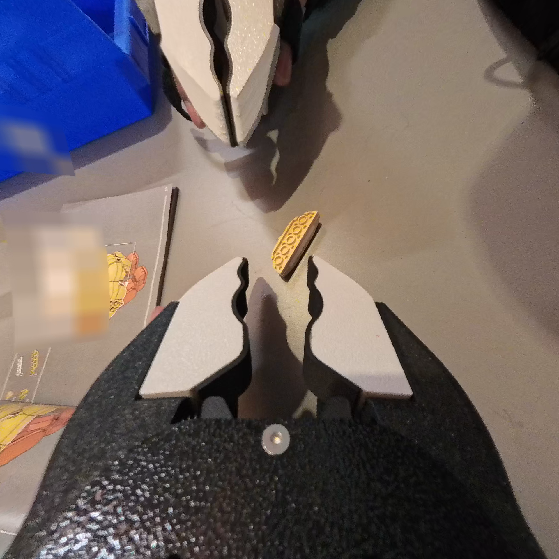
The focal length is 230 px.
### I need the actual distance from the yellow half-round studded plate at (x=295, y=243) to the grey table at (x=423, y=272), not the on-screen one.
7.9cm.

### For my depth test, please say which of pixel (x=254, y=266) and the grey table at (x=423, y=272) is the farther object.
Pixel (x=254, y=266).

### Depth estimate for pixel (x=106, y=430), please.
5.4cm.

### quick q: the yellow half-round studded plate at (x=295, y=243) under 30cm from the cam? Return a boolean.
True

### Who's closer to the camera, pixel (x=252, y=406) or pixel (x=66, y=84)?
Pixel (x=252, y=406).

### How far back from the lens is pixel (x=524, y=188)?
14.0cm.

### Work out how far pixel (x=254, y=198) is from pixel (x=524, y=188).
17.2cm.

